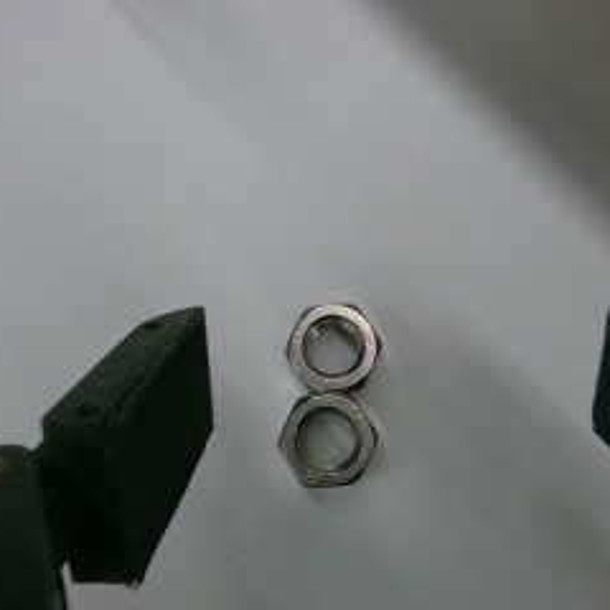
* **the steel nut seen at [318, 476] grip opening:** 2 cm
